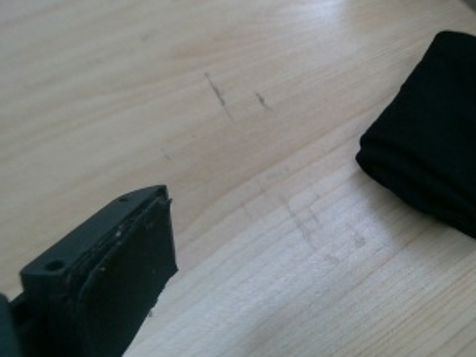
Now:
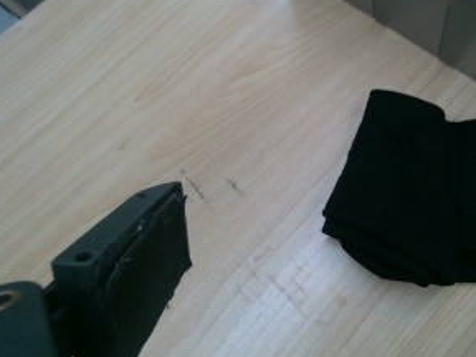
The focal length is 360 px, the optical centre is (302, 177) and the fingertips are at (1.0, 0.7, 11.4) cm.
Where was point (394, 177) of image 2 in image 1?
[452, 112]
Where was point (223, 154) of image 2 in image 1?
[257, 68]
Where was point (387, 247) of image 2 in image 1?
[435, 177]
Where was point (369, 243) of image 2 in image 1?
[415, 170]
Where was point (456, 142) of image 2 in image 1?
out of view
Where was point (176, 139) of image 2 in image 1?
[208, 44]
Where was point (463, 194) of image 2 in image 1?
out of view
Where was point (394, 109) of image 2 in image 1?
[463, 49]
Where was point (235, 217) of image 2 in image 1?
[255, 130]
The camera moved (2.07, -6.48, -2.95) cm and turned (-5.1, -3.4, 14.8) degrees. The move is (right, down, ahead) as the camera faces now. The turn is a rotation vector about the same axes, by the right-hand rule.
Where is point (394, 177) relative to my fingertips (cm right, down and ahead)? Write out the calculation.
Same point in image 1: (452, 112)
Lens distortion: small
Corrected for the turn = (452, 112) rotated by (5.1, 3.4, -14.8) degrees = (455, 35)
Parallax in y = 35 - 177 = -142 px
Pixels from centre = 35 - 177 = -142 px
Depth = (focal length × move down - pixels from centre × move ahead) / parallax = (360 × (-6.48) - (-142) × (-2.95)) / (-142) = (-2332.8 - 418.9) / (-142) = -2751.7 / (-142) = 19.4 cm
Right of the camera = (x - centre x) × depth / focal length = (394 - 302) × 19.4 / 360 = 5.0 cm
Down from the camera = (y - centre y) × depth / focal length = (177 - 177) × 19.4 / 360 = 0.0 cm
From the fingertips = (right, down, depth) - fingertips = (5.0, 0.0, 19.4) - (1.0, 0.7, 11.4) = (4.0, -0.7, 8.0) cm
Between the fingers? no
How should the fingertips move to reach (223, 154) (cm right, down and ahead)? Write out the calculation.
Same point in image 1: (257, 68)
Lens distortion: small
Corrected for the turn = (257, 68) rotated by (5.1, 3.4, -14.8) degrees = (246, 46)
Parallax in y = 46 - 154 = -108 px
Pixels from centre = 46 - 177 = -131 px
Depth = (focal length × move down - pixels from centre × move ahead) / parallax = (360 × (-6.48) - (-131) × (-2.95)) / (-108) = (-2332.8 - 386.45) / (-108) = -2719.25 / (-108) = 25.2 cm
Right of the camera = (x - centre x) × depth / focal length = (223 - 302) × 25.2 / 360 = -5.5 cm
Down from the camera = (y - centre y) × depth / focal length = (154 - 177) × 25.2 / 360 = -1.6 cm
From the fingertips = (right, down, depth) - fingertips = (-5.5, -1.6, 25.2) - (1.0, 0.7, 11.4) = (-6.5, -2.3, 13.8) cm
Between the fingers? no
